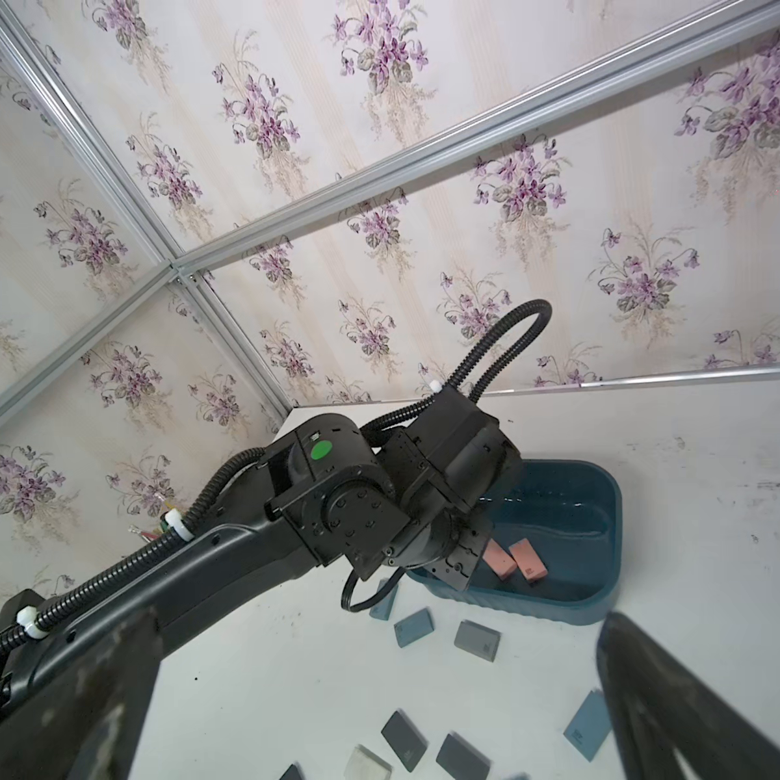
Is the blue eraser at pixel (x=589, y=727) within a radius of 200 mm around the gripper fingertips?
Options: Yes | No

No

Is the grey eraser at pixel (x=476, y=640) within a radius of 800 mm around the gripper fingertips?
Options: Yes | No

Yes

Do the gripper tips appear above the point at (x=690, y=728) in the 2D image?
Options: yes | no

yes

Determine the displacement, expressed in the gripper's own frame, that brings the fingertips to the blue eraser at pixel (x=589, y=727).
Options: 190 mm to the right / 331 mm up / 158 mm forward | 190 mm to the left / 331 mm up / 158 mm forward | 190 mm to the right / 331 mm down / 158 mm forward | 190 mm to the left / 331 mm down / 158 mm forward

190 mm to the right / 331 mm down / 158 mm forward

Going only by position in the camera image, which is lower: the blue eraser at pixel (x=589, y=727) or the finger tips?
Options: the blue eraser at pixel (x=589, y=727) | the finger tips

the blue eraser at pixel (x=589, y=727)

